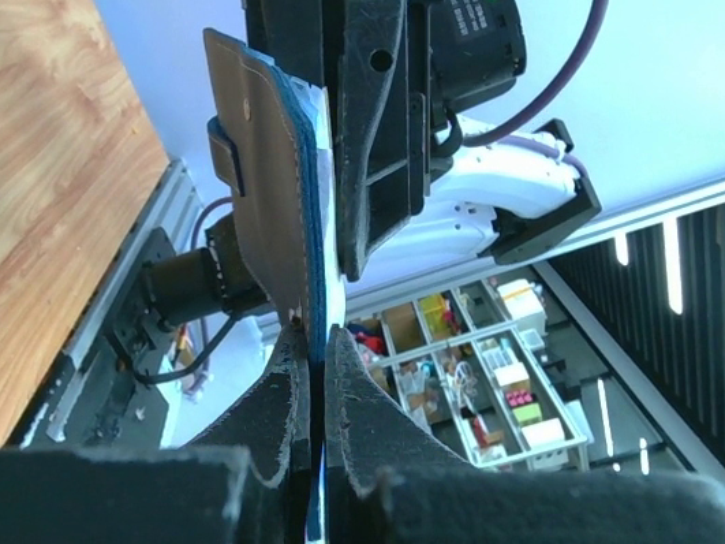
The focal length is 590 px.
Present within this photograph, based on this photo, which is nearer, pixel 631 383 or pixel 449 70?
pixel 449 70

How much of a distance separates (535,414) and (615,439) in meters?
0.597

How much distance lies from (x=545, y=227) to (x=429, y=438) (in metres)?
0.485

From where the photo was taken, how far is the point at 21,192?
0.388 meters

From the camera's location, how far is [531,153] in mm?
484

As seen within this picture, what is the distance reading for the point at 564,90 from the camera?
0.792 m

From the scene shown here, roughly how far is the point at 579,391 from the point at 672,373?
2.238 ft

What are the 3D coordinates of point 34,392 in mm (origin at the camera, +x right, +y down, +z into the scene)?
(-195, 72, 338)

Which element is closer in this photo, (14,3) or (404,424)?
(404,424)

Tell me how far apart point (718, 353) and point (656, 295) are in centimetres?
58.3

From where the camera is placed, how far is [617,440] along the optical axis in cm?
457.4

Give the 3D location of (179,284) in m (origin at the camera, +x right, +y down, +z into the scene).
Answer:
(-0.164, 0.012, 0.517)

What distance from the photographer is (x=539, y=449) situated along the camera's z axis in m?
4.461

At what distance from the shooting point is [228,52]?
149mm

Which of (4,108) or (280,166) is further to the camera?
(4,108)

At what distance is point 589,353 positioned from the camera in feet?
16.183

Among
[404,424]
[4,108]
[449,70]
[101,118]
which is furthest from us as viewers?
[101,118]

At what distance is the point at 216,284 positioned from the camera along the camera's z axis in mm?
520

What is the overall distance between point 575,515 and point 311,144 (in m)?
0.086

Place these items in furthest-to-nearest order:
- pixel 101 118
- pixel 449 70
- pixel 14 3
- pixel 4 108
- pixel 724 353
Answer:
pixel 724 353 > pixel 101 118 > pixel 14 3 > pixel 4 108 > pixel 449 70

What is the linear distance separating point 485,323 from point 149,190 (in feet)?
16.203

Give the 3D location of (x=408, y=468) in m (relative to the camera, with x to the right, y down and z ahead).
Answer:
(0.005, 0.023, 0.070)

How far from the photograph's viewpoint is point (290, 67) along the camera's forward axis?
0.674 ft
